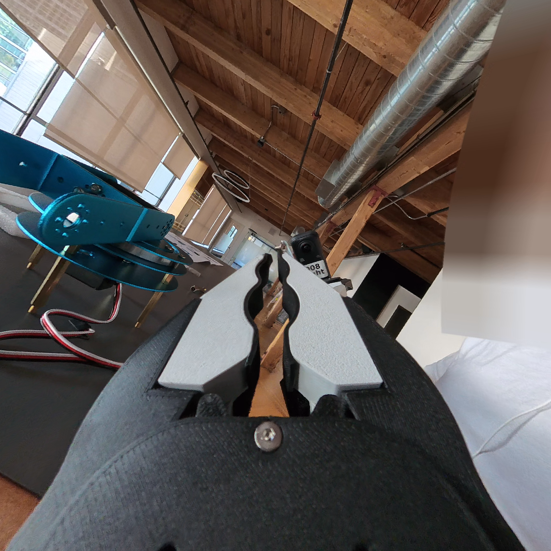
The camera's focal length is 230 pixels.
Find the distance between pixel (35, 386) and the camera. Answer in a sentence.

Looking through the camera, pixel (35, 386) is about 0.112 m away.

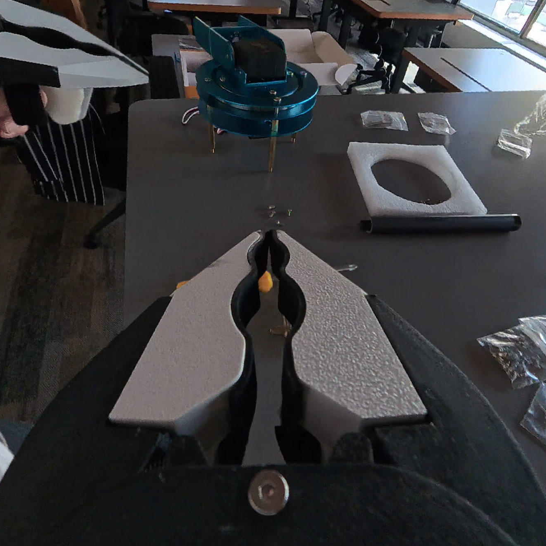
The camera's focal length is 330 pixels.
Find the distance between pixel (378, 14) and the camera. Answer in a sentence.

Looking through the camera, pixel (378, 14) is about 2.062 m away.

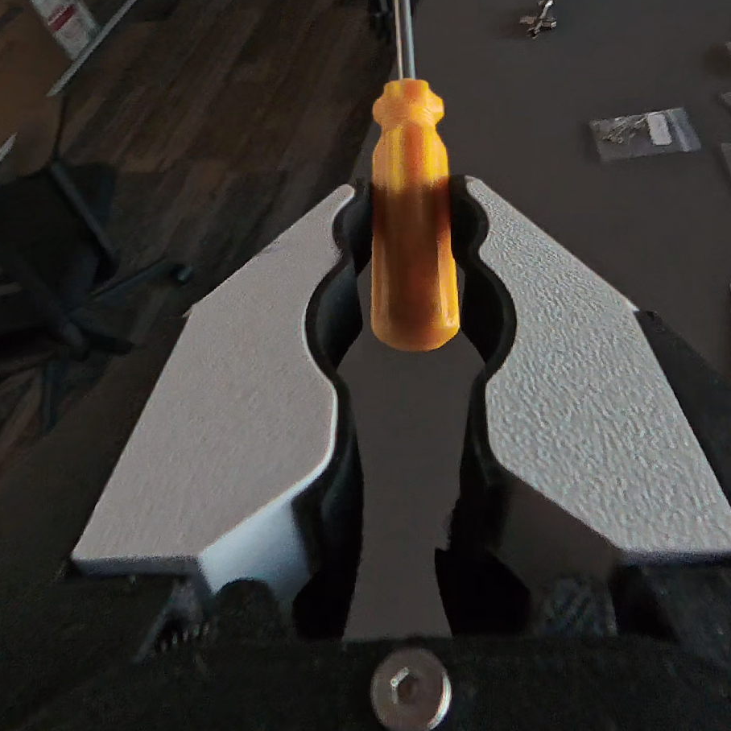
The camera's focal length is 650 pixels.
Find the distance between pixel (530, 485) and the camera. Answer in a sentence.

Looking through the camera, pixel (530, 485) is about 0.073 m away.

